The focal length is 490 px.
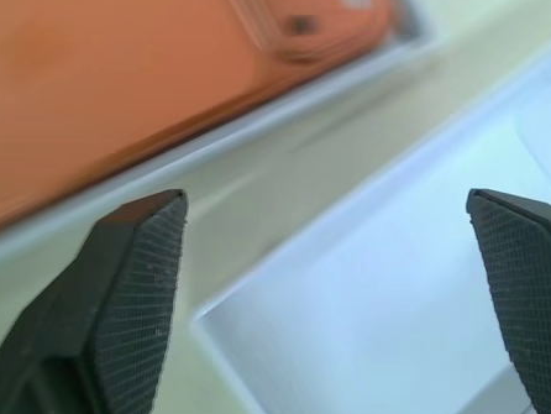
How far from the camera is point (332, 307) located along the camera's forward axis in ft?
0.581

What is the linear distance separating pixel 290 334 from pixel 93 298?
0.390ft

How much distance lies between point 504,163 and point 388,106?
0.052 m

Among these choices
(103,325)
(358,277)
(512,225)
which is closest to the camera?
(103,325)

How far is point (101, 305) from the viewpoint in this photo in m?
0.063

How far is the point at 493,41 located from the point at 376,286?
110mm

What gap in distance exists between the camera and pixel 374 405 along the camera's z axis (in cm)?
18.1

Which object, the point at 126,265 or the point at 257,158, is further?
the point at 257,158

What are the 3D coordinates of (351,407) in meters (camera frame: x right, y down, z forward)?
(0.027, 0.072, 0.179)

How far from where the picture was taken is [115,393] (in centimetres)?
6.6

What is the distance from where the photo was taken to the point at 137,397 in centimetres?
7.3

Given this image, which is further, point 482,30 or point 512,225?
point 482,30

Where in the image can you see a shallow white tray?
(415, 297)

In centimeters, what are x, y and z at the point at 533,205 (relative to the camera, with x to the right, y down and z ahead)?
(4.6, 0.0, 8.6)

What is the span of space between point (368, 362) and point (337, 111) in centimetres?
9.3

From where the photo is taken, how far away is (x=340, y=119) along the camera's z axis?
0.183 metres

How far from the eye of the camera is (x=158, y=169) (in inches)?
6.04

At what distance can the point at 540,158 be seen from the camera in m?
0.194
